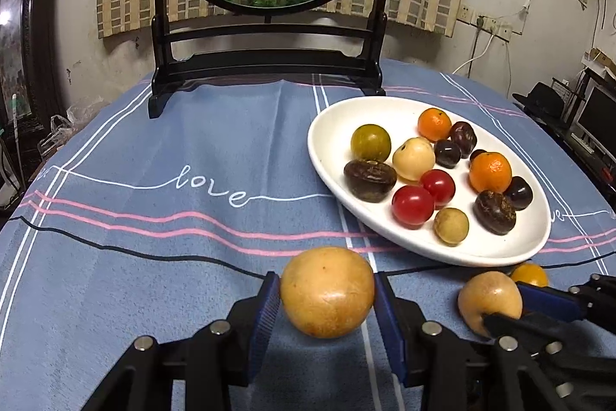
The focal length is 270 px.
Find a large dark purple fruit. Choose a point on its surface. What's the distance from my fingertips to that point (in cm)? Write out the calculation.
Where the fingertips would meet: at (323, 278), depth ~ 13.1 cm
Large dark purple fruit: at (371, 180), depth ~ 19.6 cm
Forward = object depth - fingertip depth = 19.6 - 13.1 = 6.5 cm
Right of the fingertips ~ 3.6 cm
Down from the fingertips ~ -5.7 cm
Straight-line distance = sqrt(forward**2 + right**2 + down**2) = sqrt(6.5**2 + 3.6**2 + (-5.7)**2) = 9.4 cm
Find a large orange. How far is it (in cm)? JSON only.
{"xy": [491, 170], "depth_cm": 21.2}
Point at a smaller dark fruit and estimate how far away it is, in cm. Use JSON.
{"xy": [493, 209], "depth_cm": 19.1}
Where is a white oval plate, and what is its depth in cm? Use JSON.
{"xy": [330, 131], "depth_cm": 25.6}
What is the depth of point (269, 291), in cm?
10.3
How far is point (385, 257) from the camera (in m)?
0.18
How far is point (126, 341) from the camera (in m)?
0.11
